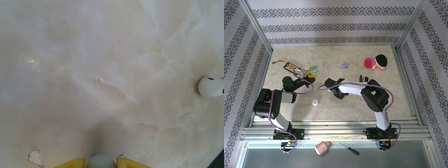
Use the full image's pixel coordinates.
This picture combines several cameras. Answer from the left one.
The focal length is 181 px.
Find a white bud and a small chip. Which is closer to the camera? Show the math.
White bud: pixel (214, 86), depth ≈ 10.8 cm
Small chip: pixel (35, 157), depth ≈ 8.1 cm
Comparison: 8.1 < 10.8
Closer to the camera: small chip
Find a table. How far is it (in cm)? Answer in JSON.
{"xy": [44, 55], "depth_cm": 6.8}
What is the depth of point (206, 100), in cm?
12.9
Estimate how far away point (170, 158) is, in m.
0.132
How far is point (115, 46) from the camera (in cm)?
8.1
